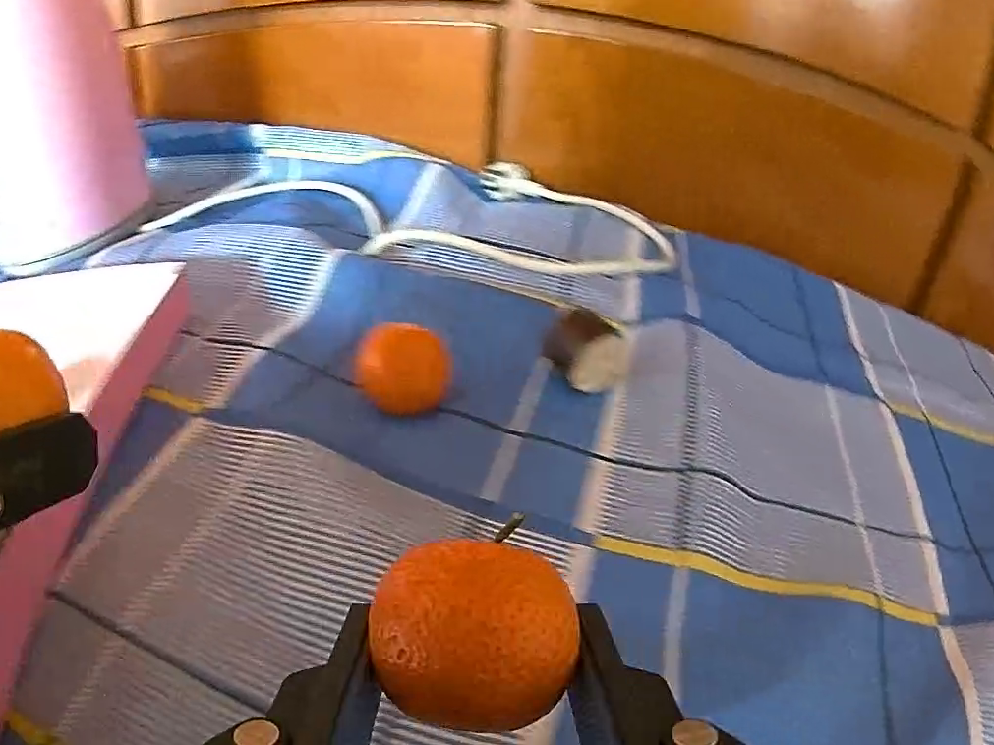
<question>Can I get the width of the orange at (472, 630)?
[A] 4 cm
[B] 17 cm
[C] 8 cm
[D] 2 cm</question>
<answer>[A]</answer>
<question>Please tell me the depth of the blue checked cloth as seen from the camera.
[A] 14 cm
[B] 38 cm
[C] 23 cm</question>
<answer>[C]</answer>
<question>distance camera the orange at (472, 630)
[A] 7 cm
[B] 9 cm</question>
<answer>[B]</answer>
